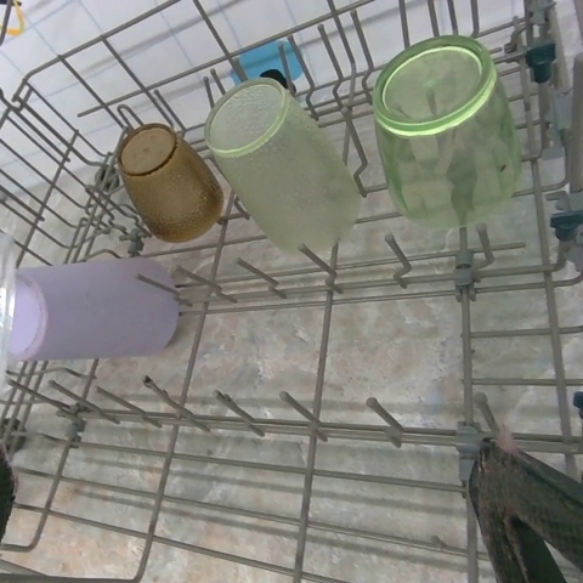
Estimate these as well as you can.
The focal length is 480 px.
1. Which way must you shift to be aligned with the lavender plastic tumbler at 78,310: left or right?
Left, as far as I can tell.
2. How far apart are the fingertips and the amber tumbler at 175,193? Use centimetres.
That's about 29.4 centimetres.
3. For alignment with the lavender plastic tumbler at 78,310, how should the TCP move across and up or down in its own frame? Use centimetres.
Shift 10.6 centimetres left and 7.7 centimetres down.
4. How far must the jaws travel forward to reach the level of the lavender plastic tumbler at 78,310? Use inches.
It's 8.2 inches.
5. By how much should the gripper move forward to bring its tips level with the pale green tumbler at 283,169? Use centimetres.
About 22.3 centimetres along the axis.
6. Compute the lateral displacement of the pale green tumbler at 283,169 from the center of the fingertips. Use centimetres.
Looks like 2.7 centimetres right.
